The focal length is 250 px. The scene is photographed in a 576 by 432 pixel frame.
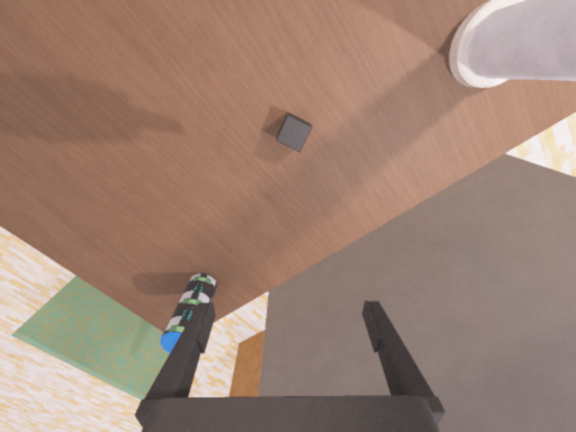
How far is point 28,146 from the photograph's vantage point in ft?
1.192

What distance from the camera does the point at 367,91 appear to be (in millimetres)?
327

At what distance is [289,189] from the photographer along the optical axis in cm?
39.4

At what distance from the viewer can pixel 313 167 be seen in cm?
37.6

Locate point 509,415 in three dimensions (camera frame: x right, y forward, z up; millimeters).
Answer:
(338, 379, -305)

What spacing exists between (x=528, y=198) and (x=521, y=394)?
453mm

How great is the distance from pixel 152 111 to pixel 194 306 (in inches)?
11.84

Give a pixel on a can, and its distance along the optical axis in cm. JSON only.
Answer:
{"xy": [191, 296], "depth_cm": 42.2}

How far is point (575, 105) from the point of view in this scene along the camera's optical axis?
334 mm

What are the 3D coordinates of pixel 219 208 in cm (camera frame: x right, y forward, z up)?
(-11.3, 41.1, 1.2)

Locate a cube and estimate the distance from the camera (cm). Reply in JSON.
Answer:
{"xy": [294, 132], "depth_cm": 31.8}

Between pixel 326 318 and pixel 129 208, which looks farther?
pixel 326 318

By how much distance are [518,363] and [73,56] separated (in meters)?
0.796

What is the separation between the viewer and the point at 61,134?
35.5 centimetres

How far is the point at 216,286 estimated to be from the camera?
1.588ft

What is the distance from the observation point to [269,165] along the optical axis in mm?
376

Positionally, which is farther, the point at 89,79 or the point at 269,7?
the point at 89,79

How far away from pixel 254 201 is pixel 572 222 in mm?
652

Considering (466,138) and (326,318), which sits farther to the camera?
(326,318)
